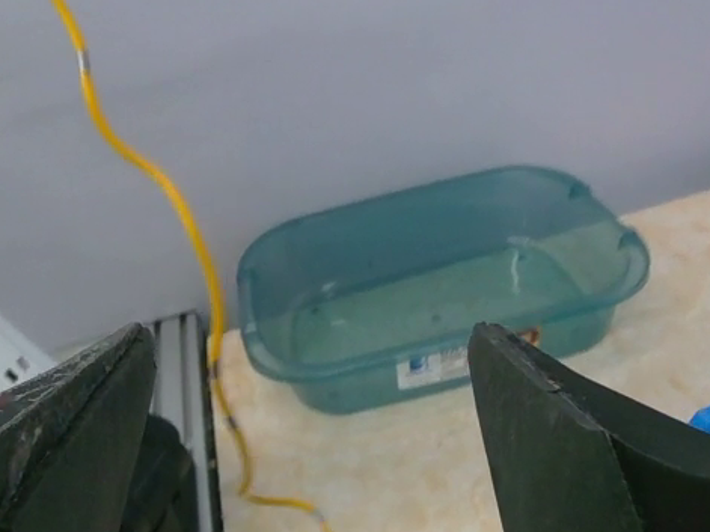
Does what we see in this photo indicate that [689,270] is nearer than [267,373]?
No

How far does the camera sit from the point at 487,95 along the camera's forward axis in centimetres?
69.7

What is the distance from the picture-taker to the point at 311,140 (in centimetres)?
67.6

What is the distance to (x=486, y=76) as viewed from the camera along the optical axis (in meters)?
0.684

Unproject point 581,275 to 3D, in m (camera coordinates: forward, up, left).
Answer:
(0.658, -0.009, -0.225)

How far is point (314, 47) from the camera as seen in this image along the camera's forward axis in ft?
2.052

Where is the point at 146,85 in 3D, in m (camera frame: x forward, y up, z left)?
(0.606, 0.172, 0.198)

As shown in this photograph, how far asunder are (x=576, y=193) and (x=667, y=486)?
645mm

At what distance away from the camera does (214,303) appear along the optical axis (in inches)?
28.53

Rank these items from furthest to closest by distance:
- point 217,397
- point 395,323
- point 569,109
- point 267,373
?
point 569,109, point 395,323, point 217,397, point 267,373

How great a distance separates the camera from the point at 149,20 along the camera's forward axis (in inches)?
22.68

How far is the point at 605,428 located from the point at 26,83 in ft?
2.044

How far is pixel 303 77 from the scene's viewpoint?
0.639 metres

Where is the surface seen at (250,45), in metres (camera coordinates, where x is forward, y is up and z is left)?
(0.610, 0.209, 0.099)

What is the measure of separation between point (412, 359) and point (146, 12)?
0.385 meters

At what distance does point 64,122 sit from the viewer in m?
0.605

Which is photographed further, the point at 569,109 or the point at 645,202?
the point at 645,202

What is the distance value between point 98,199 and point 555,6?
0.507 meters

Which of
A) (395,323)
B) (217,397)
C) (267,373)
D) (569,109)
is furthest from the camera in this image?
(569,109)

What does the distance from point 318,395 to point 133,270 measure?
0.902 feet

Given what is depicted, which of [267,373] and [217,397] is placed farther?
[217,397]

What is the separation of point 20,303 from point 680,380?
657 mm

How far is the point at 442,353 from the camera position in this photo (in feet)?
1.775
